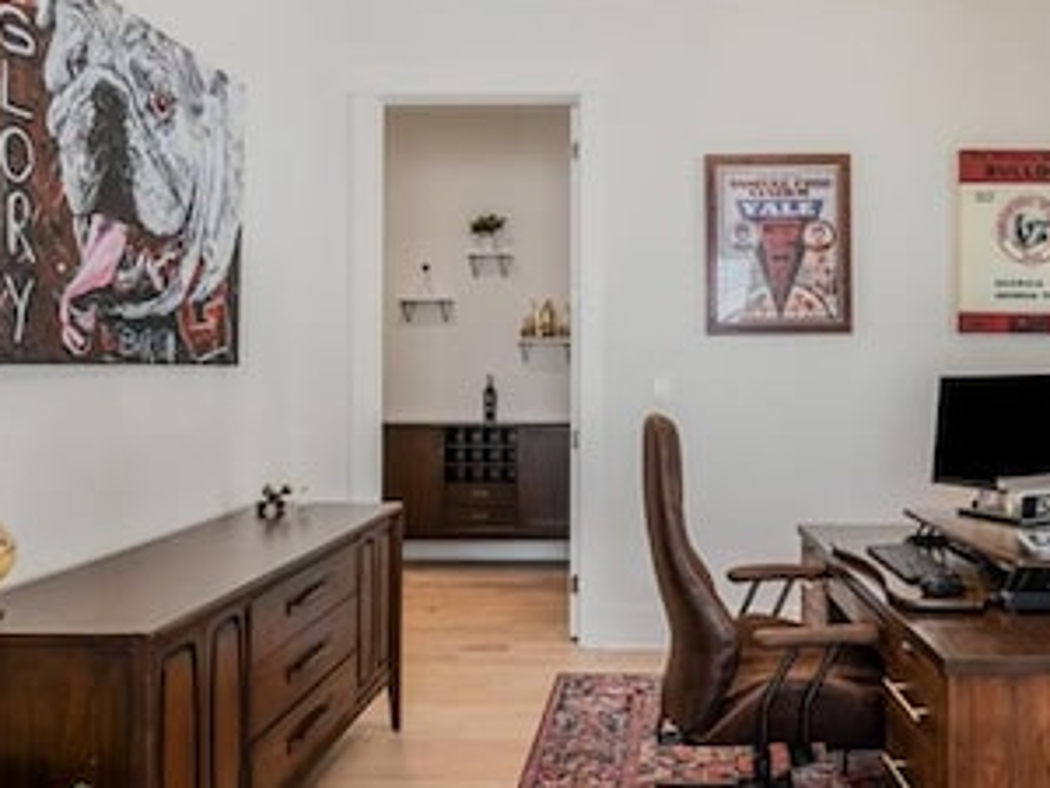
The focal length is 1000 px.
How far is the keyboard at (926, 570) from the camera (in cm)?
233.7
